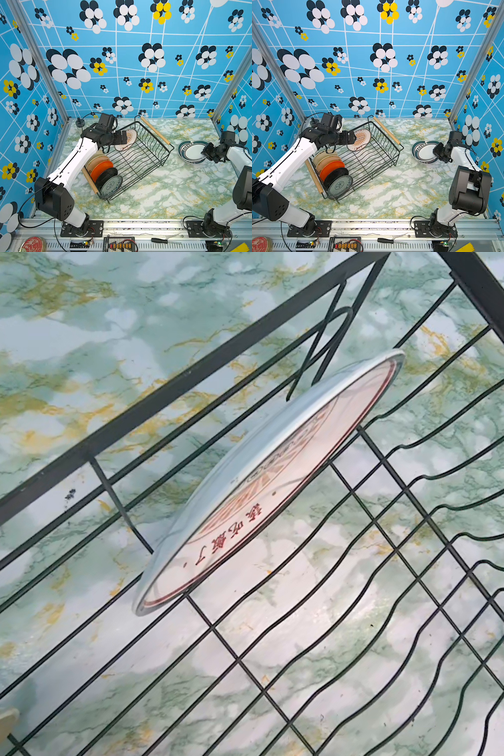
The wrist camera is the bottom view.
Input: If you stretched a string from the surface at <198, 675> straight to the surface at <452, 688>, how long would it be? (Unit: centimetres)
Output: approximately 19.4 cm
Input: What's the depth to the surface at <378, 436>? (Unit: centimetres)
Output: approximately 35.8 cm
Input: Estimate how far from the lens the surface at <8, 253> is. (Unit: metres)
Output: approximately 0.330 m
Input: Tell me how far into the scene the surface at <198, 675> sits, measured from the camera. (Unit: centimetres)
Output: approximately 29.8 cm
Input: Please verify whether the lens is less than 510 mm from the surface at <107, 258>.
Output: yes
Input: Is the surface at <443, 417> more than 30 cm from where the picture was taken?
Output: yes
